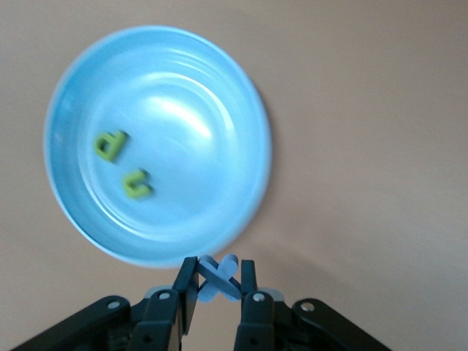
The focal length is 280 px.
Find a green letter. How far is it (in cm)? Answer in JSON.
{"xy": [107, 145], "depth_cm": 26.3}
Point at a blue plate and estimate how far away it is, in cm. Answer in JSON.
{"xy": [158, 142], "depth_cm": 25.5}
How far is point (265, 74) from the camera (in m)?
0.241
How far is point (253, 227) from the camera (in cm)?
25.1
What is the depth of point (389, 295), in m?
0.235
